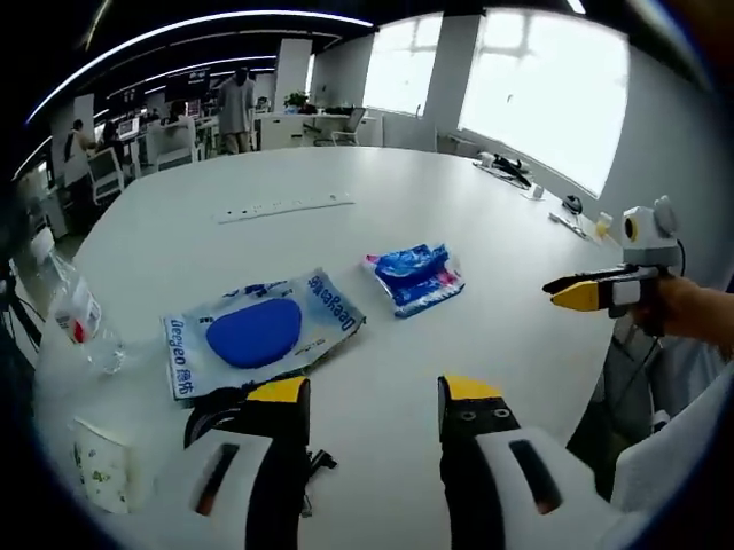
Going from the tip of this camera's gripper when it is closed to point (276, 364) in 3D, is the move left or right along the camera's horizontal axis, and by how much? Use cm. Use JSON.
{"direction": "left", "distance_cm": 8.9}

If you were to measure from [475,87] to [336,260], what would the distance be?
296.6cm

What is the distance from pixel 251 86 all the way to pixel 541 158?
3004 mm

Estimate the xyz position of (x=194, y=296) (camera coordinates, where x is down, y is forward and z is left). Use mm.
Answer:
(30, 249, 233)

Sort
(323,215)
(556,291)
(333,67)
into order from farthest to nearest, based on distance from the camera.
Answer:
(333,67) → (323,215) → (556,291)

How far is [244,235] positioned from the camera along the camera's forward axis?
36.2 centimetres

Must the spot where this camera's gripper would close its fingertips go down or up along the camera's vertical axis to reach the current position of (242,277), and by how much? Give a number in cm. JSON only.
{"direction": "up", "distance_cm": 4.4}

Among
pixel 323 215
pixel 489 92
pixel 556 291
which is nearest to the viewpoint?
pixel 556 291

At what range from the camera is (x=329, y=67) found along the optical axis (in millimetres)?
4302

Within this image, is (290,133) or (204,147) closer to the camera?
(204,147)

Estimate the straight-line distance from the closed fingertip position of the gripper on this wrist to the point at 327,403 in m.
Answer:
0.102

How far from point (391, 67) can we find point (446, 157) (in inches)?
129.90

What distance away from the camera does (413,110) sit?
2.949m

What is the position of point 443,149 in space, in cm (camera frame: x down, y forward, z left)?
(-124.9, 215.6, -69.7)

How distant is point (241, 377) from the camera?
0.183 m

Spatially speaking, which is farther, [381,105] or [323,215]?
[381,105]

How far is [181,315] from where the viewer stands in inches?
8.09

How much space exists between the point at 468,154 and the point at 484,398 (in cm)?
253.2

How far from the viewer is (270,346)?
0.212 meters

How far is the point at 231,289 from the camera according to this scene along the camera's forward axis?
0.889ft

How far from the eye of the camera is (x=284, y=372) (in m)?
0.194

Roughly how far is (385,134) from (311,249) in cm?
140.4

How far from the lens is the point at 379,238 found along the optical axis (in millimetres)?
412

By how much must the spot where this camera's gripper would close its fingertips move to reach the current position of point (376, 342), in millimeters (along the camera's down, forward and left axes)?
(24, 128, -5)

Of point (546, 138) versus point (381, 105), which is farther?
point (381, 105)

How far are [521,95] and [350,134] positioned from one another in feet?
6.828

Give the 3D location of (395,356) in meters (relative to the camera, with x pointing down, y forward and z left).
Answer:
(0.088, 0.242, -0.022)
